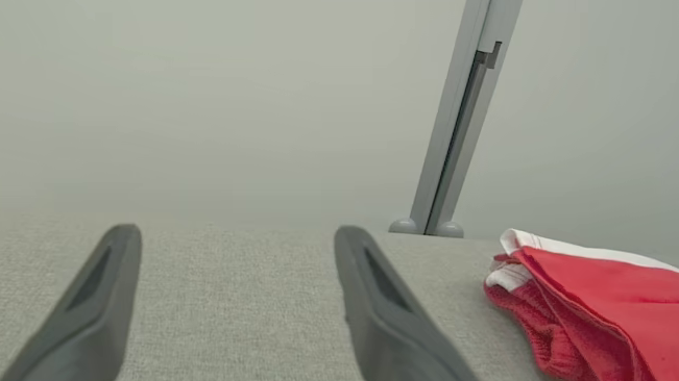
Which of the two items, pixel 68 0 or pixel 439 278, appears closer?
pixel 439 278

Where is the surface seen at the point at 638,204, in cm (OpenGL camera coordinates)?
(44.1, -2.1, -82.9)

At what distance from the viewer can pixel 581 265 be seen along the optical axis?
1.131 feet

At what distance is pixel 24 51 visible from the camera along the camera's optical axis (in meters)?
0.60

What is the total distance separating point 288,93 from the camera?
26.63 inches

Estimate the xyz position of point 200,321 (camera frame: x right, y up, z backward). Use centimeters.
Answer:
(-8.4, -8.0, -30.0)

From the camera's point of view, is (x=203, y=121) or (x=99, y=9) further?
(x=203, y=121)

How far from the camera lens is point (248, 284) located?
34.7 centimetres

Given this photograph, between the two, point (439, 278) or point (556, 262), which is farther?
point (439, 278)

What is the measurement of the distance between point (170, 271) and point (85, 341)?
0.29 metres

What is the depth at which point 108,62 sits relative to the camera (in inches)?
24.54

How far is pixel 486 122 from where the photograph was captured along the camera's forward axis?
2.422 feet

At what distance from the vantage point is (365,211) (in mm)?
767

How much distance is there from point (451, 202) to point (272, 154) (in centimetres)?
27.3

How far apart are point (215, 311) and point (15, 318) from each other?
0.394 ft

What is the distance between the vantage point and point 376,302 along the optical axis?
0.08 metres

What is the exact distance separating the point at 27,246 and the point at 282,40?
0.41m

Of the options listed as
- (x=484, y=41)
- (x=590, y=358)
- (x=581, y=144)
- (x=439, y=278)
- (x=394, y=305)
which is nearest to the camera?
(x=394, y=305)

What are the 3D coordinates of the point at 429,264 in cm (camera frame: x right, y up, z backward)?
(7.0, -5.9, -41.9)

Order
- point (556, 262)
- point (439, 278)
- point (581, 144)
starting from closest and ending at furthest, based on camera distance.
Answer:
1. point (556, 262)
2. point (439, 278)
3. point (581, 144)

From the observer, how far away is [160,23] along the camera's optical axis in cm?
61.5

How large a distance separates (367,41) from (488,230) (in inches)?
13.68

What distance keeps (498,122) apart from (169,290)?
55.2cm
